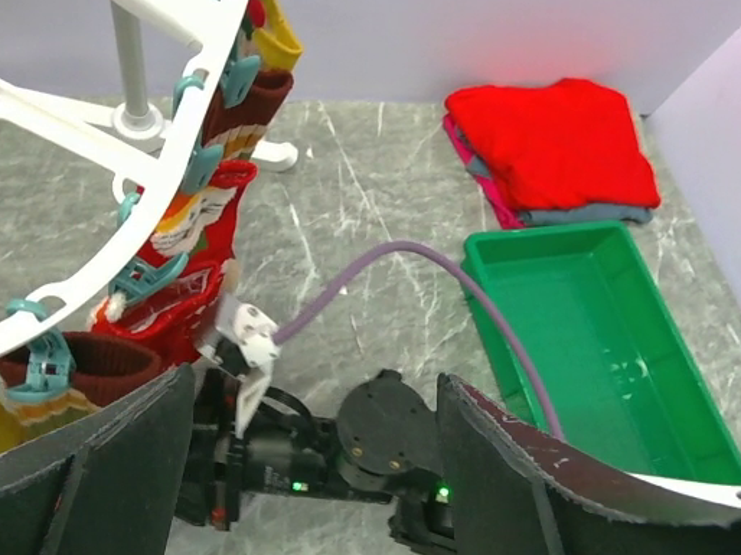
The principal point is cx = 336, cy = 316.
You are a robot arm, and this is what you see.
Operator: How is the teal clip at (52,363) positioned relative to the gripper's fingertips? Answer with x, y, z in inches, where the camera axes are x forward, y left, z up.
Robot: [3.0, 4.3, -0.1]
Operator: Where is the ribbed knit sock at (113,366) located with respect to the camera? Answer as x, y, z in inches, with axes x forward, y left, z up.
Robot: [9.9, 4.0, -0.9]
